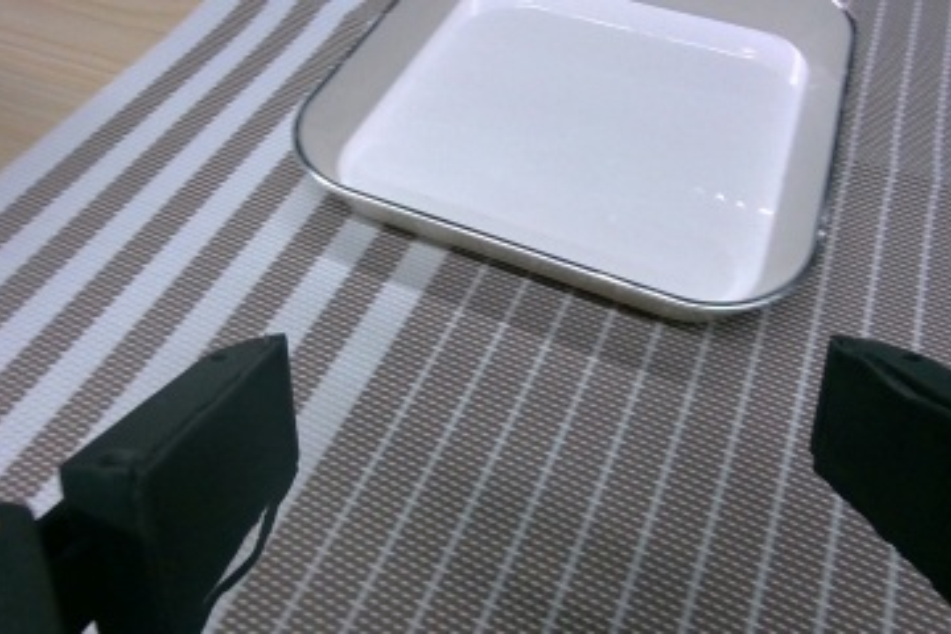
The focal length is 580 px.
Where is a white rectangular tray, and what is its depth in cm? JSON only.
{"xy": [593, 138], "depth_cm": 18.9}
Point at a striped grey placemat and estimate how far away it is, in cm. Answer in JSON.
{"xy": [556, 482], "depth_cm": 13.4}
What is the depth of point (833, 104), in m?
0.180
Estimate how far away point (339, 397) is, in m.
0.145
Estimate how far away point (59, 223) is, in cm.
17.6
